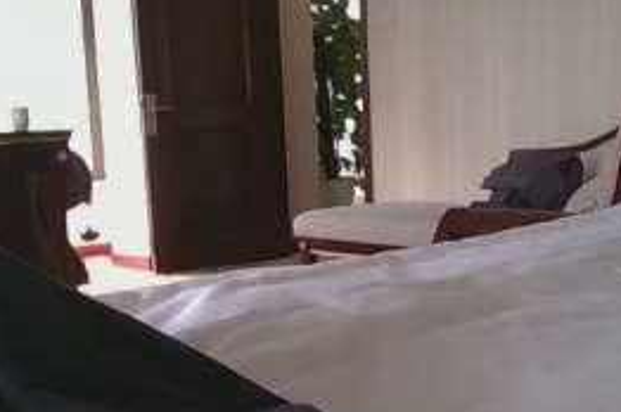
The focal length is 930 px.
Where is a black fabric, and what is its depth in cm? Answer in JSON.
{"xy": [534, 178], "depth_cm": 349.8}
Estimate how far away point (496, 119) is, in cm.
421.5
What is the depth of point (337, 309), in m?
0.712
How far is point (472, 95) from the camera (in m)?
4.302
